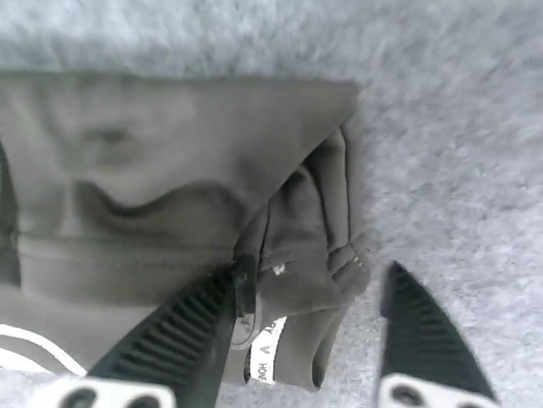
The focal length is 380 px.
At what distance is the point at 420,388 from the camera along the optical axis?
0.243 ft

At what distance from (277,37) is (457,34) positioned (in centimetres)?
5.0

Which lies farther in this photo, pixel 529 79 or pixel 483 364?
pixel 483 364

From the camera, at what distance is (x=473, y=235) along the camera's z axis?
0.14 m

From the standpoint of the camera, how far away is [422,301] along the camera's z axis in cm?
10.4

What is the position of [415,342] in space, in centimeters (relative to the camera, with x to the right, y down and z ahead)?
(3.4, 3.2, 8.9)

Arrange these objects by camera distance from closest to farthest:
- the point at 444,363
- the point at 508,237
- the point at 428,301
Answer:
the point at 444,363, the point at 428,301, the point at 508,237

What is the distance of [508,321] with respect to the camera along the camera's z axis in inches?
6.26

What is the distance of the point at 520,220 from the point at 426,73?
0.213 ft

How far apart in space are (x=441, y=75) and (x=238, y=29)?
0.199ft

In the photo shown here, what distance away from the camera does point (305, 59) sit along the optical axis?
0.11m

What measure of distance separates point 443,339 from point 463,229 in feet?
0.20

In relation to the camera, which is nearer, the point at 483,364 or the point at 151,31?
the point at 151,31

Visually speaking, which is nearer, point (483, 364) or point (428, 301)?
point (428, 301)

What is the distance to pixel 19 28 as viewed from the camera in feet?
0.38

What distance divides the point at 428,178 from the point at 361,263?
0.133ft

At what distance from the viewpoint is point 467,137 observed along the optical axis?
122 millimetres

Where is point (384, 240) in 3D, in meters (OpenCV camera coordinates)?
(0.044, 0.015, 0.144)

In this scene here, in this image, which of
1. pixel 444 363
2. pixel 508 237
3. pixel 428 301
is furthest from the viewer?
pixel 508 237

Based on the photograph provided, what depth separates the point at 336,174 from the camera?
0.417ft

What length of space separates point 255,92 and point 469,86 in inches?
2.49

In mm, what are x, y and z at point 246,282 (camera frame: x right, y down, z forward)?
(-7, 26, 121)

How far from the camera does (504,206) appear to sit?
13.3cm
